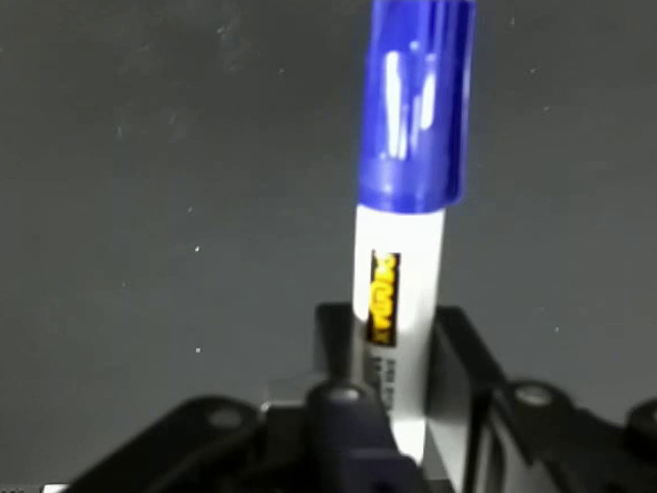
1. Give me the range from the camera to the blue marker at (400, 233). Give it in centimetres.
15.3 centimetres.
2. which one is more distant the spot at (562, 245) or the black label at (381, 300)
The spot at (562, 245).
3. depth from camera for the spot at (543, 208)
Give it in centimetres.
36.0 centimetres.
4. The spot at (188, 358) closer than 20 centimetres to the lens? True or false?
False.
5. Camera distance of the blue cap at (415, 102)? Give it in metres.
0.146 metres.
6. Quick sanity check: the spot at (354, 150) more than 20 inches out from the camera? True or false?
False.
